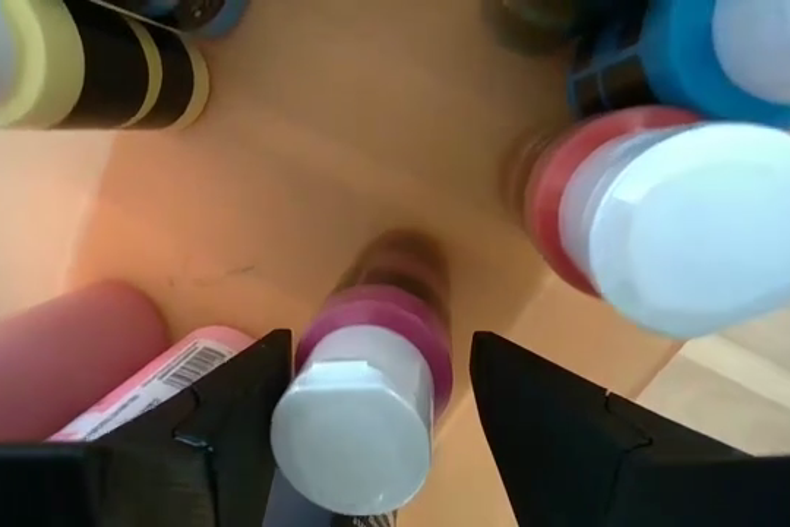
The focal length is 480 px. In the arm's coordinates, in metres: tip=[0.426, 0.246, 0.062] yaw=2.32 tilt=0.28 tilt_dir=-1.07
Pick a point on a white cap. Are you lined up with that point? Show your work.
White cap: at (354, 417)
Spot straight below the gripper: (380, 351)
Offset right in the picture ~ 0.003 m
Offset up in the picture ~ 0.006 m (measured in the arm's xy plane; from this camera angle, the point appears below the landing spot)
Picture right, in the arm's axes = (cos(yaw), sin(yaw)) = (cos(2.32), sin(2.32)) = (-0.681, 0.732)
Picture up, in the arm's axes = (-sin(yaw), cos(yaw)) = (-0.732, -0.681)
Move = offset right * picture right + offset up * picture up = 0.003 * (-0.681, 0.732) + 0.006 * (-0.732, -0.681) = (-0.006, -0.002) m
Goal = tip + move = (0.426, 0.246) + (-0.006, -0.002) = (0.420, 0.244) m
Distance to move = sqrt((-0.006)**2 + (-0.002)**2) = 0.006 m
Lined up (within 0.02 m)? 0.006 < 0.02, so yes
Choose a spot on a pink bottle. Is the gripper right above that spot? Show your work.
Pink bottle: at (27, 372)
Spot straight below the gripper: (380, 351)
Offset right in the picture ~ -0.103 m
Offset up in the picture ~ -0.017 m
Picture right, in the arm's axes = (cos(yaw), sin(yaw)) = (cos(2.32), sin(2.32)) = (-0.681, 0.732)
Picture up, in the arm's axes = (-sin(yaw), cos(yaw)) = (-0.732, -0.681)
Move = offset right * picture right + offset up * picture up = -0.103 * (-0.681, 0.732) + (-0.017) * (-0.732, -0.681) = (0.083, -0.064) m
Goal = tip + move = (0.426, 0.246) + (0.083, -0.064) = (0.509, 0.182) m
Distance to move = sqrt(0.083**2 + (-0.064)**2) = 0.105 m
Lined up (within 0.02 m)? 0.105 >= 0.02, so no
